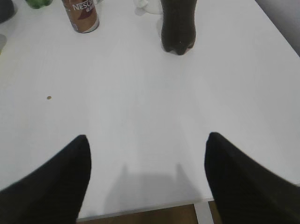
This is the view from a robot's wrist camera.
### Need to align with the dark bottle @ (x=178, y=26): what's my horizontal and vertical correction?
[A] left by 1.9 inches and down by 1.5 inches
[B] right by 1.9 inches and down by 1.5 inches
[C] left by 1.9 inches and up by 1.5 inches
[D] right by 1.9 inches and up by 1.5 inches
D

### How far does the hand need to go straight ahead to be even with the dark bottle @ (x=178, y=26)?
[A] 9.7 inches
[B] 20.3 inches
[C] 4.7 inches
A

